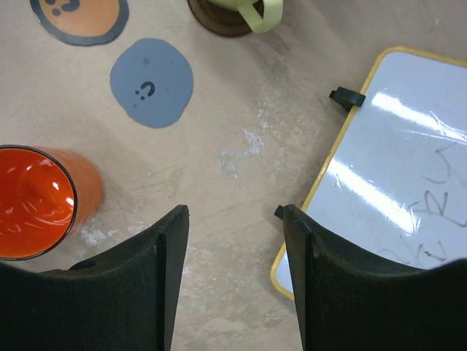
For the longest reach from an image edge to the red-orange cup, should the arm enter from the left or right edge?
right
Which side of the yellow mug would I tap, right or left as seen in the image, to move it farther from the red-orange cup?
left
